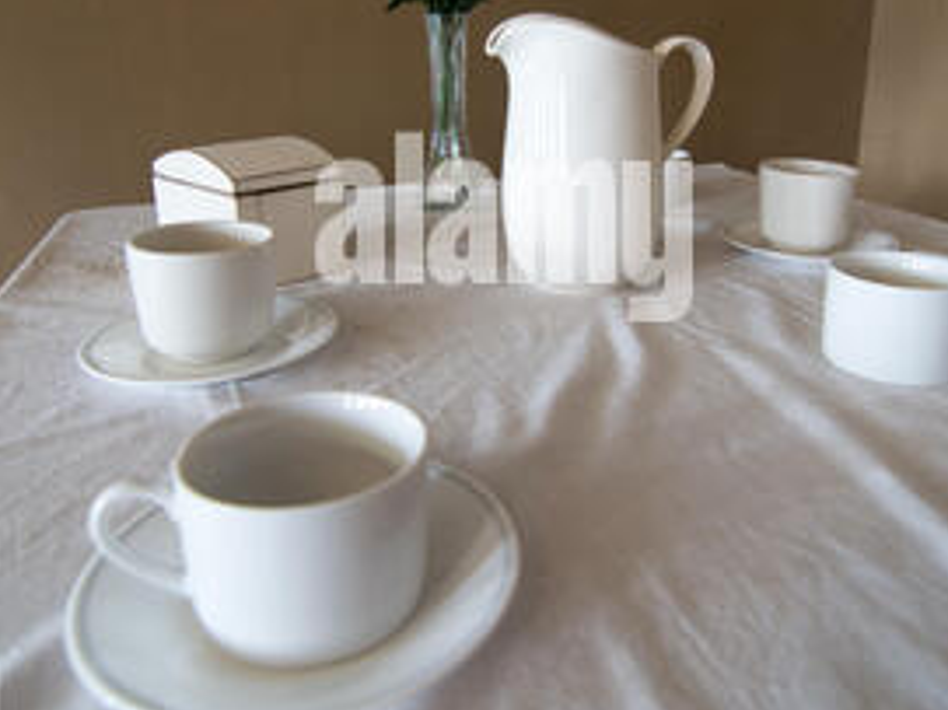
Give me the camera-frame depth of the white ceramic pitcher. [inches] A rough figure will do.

26

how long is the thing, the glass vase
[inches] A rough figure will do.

7

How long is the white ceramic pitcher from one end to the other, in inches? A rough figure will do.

7

